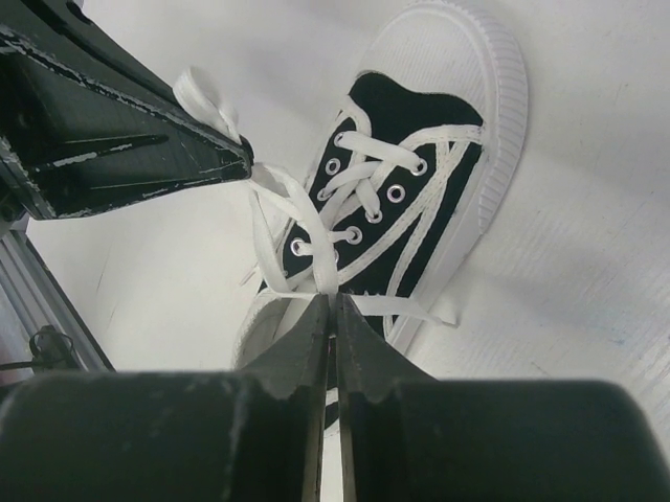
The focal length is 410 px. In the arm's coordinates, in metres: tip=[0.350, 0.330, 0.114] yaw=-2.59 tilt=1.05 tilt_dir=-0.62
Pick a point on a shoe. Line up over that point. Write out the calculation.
Shoe: pixel (410, 177)
Spot straight below the gripper: (394, 297)
Error right in the picture ≈ 0.009 m
Error up in the picture ≈ 0.056 m
Picture right, in the arm's axes = (cos(yaw), sin(yaw)) = (cos(-2.59), sin(-2.59)) = (-0.852, -0.524)
Picture up, in the arm's axes = (-sin(yaw), cos(yaw)) = (0.524, -0.852)
Move = error right * picture right + error up * picture up = 0.009 * (-0.852, -0.524) + 0.056 * (0.524, -0.852) = (0.022, -0.052) m
Target = tip + move = (0.350, 0.330) + (0.022, -0.052) = (0.372, 0.278) m
Distance to move = sqrt(0.022^2 + (-0.052)^2) = 0.056 m
Lined up already (within 0.02 m)? 0.056 >= 0.02, so no
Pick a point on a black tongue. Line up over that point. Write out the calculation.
Black tongue: pixel (399, 112)
Spot straight below the gripper: (394, 297)
Error right in the picture ≈ 0.002 m
Error up in the picture ≈ 0.089 m
Picture right, in the arm's axes = (cos(yaw), sin(yaw)) = (cos(-2.59), sin(-2.59)) = (-0.852, -0.524)
Picture up, in the arm's axes = (-sin(yaw), cos(yaw)) = (0.524, -0.852)
Move = error right * picture right + error up * picture up = 0.002 * (-0.852, -0.524) + 0.089 * (0.524, -0.852) = (0.045, -0.077) m
Target = tip + move = (0.350, 0.330) + (0.045, -0.077) = (0.395, 0.253) m
Distance to move = sqrt(0.045^2 + (-0.077)^2) = 0.089 m
Lined up already (within 0.02 m)? 0.089 >= 0.02, so no
